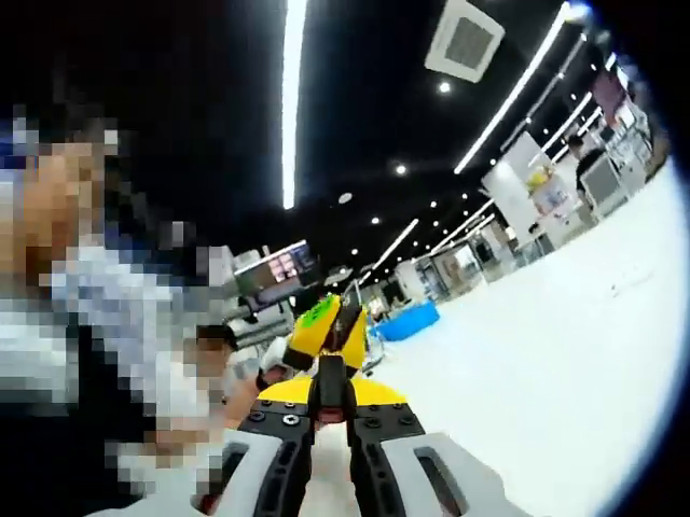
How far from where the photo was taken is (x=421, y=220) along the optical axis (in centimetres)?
458.3

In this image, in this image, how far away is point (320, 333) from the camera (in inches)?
8.22

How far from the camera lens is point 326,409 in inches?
3.44
